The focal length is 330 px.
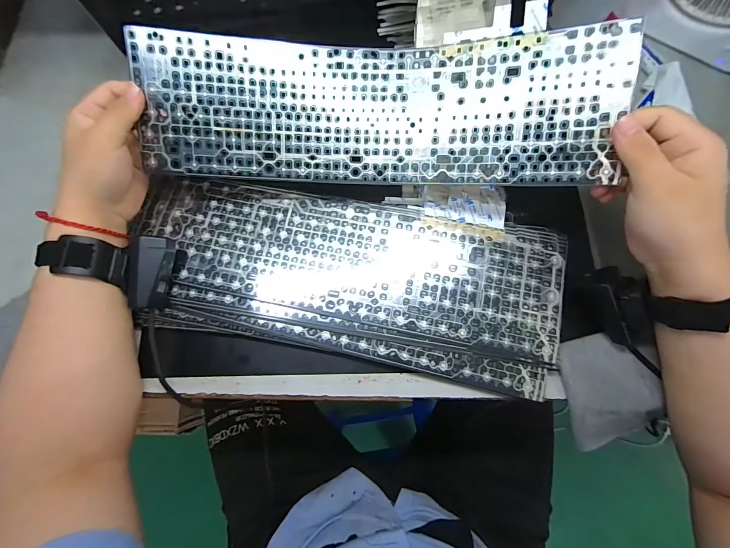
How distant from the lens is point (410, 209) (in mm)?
351

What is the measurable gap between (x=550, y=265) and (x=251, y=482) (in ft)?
1.79

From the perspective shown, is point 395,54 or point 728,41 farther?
point 728,41

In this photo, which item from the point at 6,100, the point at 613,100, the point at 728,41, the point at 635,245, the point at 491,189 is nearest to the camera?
the point at 613,100

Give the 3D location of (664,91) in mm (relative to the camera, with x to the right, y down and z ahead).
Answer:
(349, -213, 386)

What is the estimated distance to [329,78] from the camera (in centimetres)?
31.2

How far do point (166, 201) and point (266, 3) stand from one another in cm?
24.1

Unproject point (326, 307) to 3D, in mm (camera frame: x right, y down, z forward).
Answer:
(-39, 34, 331)

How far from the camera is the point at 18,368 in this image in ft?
0.91

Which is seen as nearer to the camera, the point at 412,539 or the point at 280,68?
the point at 280,68

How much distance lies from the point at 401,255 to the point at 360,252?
0.141ft

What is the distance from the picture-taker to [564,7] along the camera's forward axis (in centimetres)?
40.9

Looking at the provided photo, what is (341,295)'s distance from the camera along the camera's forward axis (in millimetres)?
333

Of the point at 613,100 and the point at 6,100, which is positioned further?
the point at 6,100

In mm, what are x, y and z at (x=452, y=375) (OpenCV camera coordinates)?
(83, 97, 316)

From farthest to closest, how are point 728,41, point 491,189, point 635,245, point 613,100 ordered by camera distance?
point 728,41 → point 491,189 → point 635,245 → point 613,100

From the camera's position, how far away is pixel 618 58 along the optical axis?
255mm

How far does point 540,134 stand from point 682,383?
247 millimetres

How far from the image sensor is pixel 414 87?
1.004 ft

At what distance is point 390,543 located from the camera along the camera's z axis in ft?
1.18

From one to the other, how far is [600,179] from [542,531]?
557 mm

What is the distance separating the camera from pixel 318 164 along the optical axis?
325 millimetres
